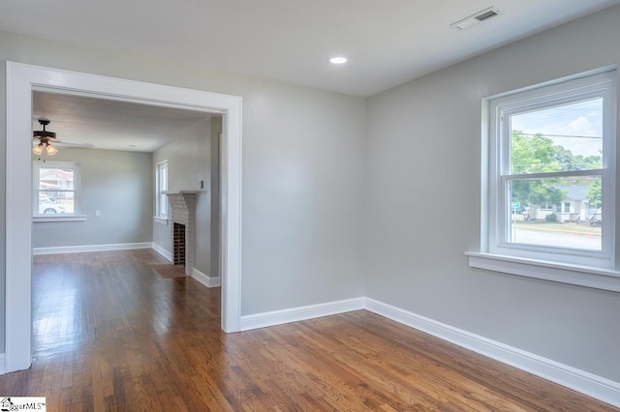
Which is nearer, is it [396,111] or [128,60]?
[128,60]

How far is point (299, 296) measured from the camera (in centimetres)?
406

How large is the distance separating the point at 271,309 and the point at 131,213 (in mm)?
6832

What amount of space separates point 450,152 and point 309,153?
4.74 feet

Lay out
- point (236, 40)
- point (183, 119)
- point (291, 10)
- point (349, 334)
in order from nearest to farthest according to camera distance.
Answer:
point (291, 10) < point (236, 40) < point (349, 334) < point (183, 119)

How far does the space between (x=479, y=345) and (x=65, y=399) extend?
3.05 m

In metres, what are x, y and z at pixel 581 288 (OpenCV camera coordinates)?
(1.81, 0.55, 2.52)

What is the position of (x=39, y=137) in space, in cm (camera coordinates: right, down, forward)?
(-425, -107, 593)

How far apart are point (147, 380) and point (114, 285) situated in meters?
3.29

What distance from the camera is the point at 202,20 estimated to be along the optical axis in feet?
8.41

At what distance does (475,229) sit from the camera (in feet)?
10.6

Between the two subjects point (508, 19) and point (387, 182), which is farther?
point (387, 182)

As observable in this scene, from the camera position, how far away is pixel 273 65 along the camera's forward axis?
11.2 ft

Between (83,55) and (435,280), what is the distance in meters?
3.58

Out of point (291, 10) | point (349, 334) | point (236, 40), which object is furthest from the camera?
point (349, 334)

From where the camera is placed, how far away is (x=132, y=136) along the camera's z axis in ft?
23.2

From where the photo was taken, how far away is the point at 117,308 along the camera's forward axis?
438 cm

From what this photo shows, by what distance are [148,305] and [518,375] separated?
12.7 ft

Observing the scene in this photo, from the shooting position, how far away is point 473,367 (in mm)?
2877

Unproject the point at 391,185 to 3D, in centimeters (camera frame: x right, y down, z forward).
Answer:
(88, -22, 408)

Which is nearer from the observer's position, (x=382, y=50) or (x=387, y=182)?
(x=382, y=50)

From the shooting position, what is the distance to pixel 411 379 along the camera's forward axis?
269cm

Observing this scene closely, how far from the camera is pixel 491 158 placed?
3.17m
